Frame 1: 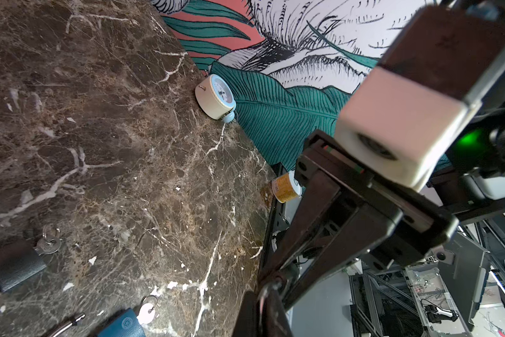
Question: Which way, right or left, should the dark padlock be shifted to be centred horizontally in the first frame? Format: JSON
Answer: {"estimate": "right"}

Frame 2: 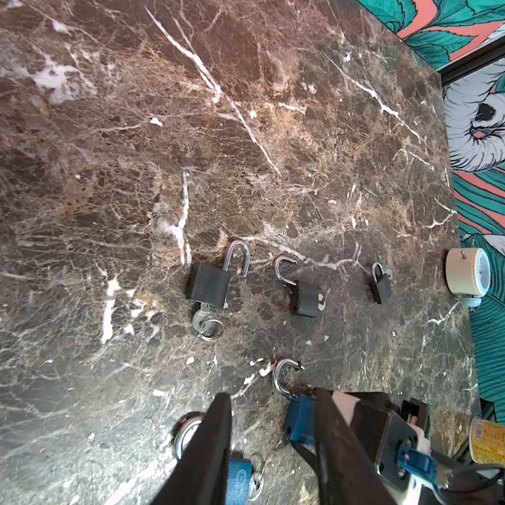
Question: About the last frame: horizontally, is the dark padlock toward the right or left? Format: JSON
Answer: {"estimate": "right"}

